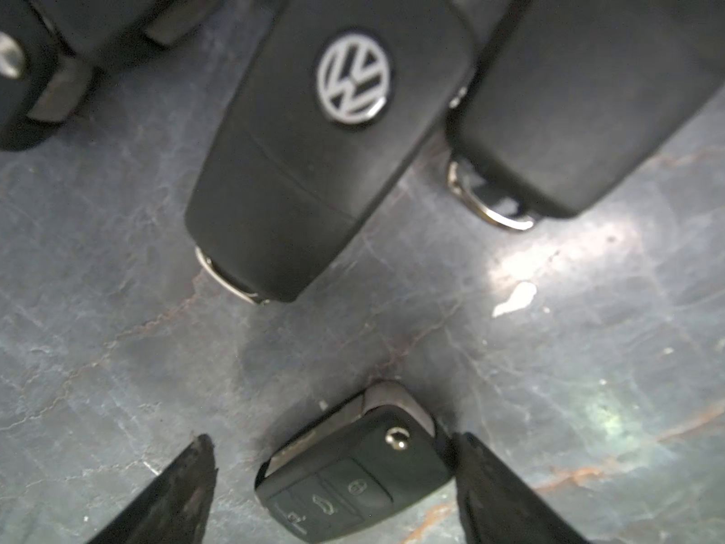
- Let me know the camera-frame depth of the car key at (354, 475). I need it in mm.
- The distance between the lens and the car key at (354, 475) is 86mm.
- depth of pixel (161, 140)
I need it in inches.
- Measured from the camera, pixel (161, 140) is 2.8in away.
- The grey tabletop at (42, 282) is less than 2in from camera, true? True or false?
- false
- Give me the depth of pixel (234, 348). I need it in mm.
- The z-distance from the camera to pixel (234, 348) is 92mm.
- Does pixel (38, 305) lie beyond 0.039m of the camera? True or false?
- true
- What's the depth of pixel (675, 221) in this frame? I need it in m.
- The estimated depth of pixel (675, 221) from the camera is 0.076m.
